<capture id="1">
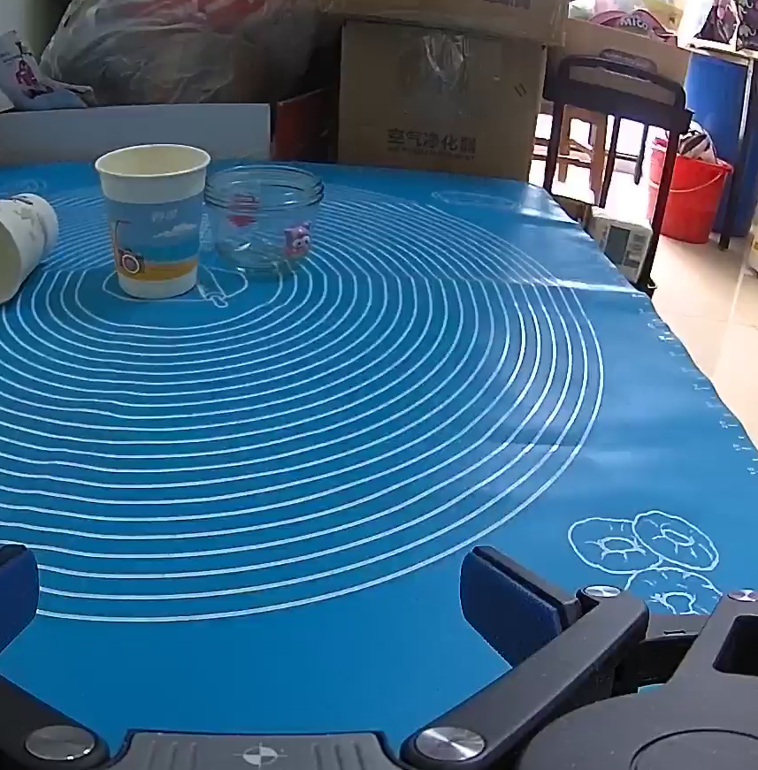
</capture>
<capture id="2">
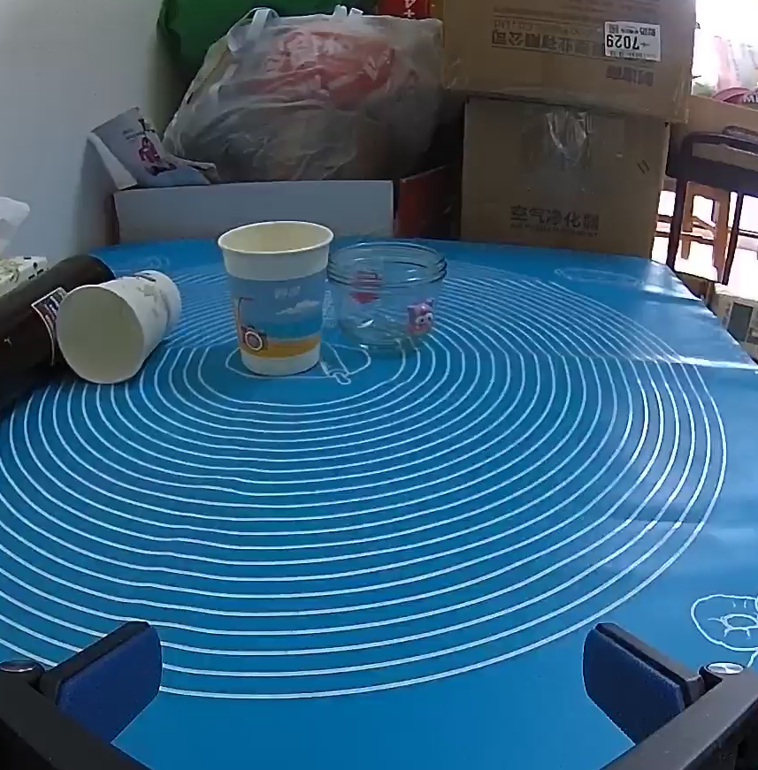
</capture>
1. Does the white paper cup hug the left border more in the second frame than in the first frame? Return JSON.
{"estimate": "no"}
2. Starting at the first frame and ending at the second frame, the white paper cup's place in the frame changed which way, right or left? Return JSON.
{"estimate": "right"}
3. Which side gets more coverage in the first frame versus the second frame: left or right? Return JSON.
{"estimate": "right"}
